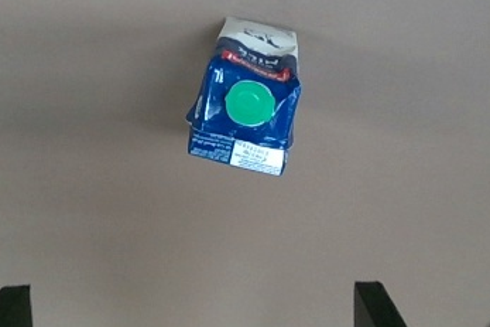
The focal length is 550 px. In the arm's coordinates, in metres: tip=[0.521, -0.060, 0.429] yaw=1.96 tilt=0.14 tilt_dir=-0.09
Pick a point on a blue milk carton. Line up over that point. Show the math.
Blue milk carton: pixel (240, 118)
Going straight down, the gripper lands at: (231, 98)
Error right in the image ~ 0.006 m
Error up in the image ~ -0.013 m
Image right, in the arm's axes = (cos(yaw), sin(yaw)) = (cos(1.96), sin(1.96)) = (-0.379, 0.925)
Image up, in the arm's axes = (-sin(yaw), cos(yaw)) = (-0.925, -0.379)
Move = error right * image right + error up * image up = 0.006 * (-0.379, 0.925) + (-0.013) * (-0.925, -0.379) = (0.010, 0.010) m
Goal = tip + move = (0.521, -0.060) + (0.010, 0.010) = (0.531, -0.050) m
Distance to move = sqrt(0.010**2 + 0.010**2) = 0.014 m
Lined up before the move (within 0.02 m)? 0.014 < 0.02, so yes
